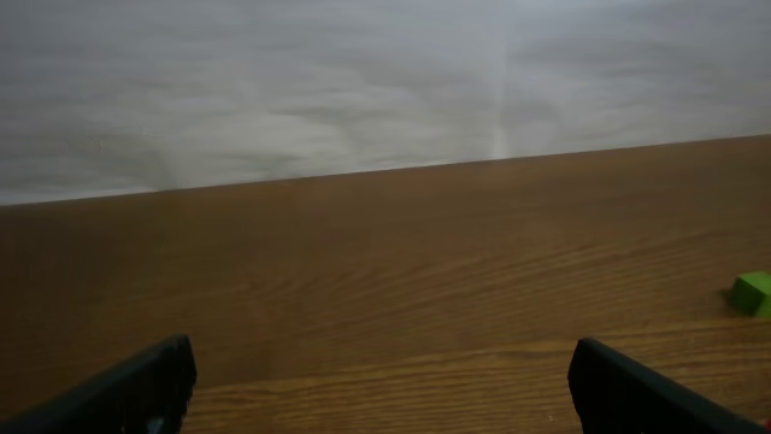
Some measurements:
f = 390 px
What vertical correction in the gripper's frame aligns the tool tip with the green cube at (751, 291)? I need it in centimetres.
12.8 cm down
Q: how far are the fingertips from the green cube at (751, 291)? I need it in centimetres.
approx 39.4 cm
